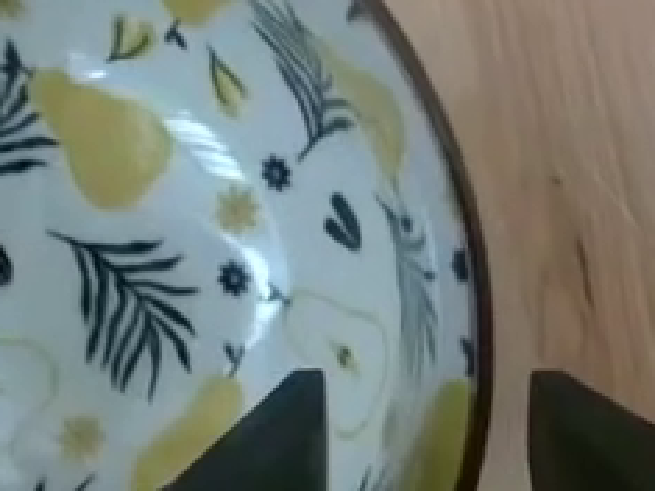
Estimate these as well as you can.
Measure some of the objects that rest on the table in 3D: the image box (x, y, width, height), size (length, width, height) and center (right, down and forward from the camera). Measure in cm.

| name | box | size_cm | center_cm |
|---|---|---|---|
| yellow object | [31, 70, 142, 139] | [2.1, 1.7, 2.4] | [-3.2, -1.7, 14.7] |

